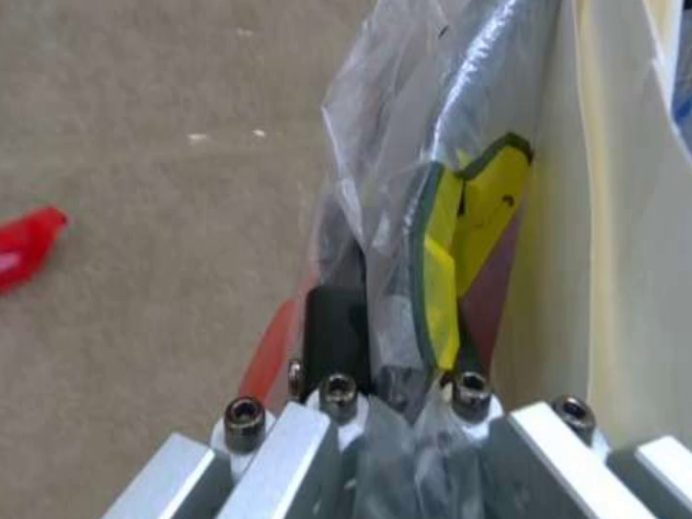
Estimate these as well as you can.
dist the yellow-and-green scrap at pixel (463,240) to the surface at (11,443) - 45.0 centimeters
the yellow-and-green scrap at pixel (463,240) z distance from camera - 13.7 centimeters
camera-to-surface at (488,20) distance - 12.9 centimeters
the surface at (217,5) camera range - 79.1 centimeters
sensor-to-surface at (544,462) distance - 7.9 centimeters
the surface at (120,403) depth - 45.2 centimeters
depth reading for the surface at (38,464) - 40.7 centimeters
